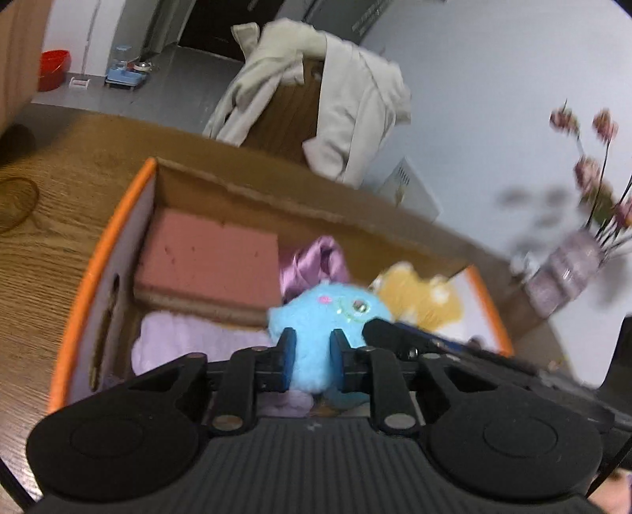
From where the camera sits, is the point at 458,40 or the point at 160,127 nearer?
the point at 160,127

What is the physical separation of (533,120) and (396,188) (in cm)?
74.2

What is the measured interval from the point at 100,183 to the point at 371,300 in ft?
0.864

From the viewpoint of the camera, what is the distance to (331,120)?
2.645 feet

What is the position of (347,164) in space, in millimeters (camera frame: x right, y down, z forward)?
(100, -310, 887)

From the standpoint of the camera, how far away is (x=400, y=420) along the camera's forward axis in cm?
6.0

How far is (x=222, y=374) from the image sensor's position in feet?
0.289

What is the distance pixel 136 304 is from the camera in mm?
168

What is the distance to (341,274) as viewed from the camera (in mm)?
215

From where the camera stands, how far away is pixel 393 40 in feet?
5.403

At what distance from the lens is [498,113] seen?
867 mm

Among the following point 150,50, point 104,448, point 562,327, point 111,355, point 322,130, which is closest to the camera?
point 104,448

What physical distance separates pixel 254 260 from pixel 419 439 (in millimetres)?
173

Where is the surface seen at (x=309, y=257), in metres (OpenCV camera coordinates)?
(-0.004, -0.004, 0.204)

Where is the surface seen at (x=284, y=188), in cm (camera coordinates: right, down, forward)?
(-3.7, -9.3, 35.2)

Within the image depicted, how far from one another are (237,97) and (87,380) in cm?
81.3

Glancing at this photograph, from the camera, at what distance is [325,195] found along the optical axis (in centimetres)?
38.9

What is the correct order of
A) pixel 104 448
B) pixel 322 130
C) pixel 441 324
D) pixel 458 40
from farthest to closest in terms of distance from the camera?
pixel 458 40 > pixel 322 130 > pixel 441 324 > pixel 104 448

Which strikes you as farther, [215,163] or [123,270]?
[215,163]

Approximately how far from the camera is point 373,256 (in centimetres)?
26.9

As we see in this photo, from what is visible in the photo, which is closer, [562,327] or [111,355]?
[111,355]

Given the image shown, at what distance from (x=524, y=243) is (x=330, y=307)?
857 millimetres

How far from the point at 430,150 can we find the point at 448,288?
115.2cm
